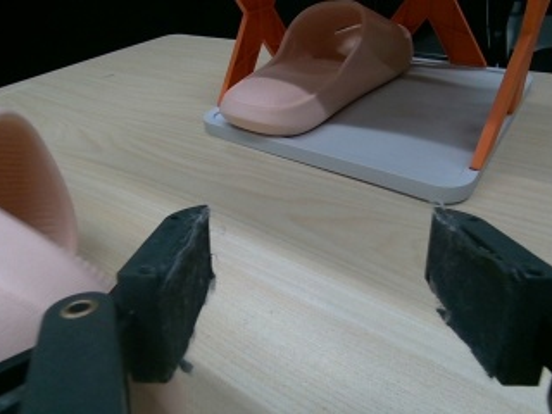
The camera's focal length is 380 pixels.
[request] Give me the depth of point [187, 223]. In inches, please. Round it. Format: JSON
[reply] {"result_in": 4}
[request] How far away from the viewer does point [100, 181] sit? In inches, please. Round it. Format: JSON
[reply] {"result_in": 12}
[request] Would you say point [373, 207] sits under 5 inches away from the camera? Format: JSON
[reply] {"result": false}
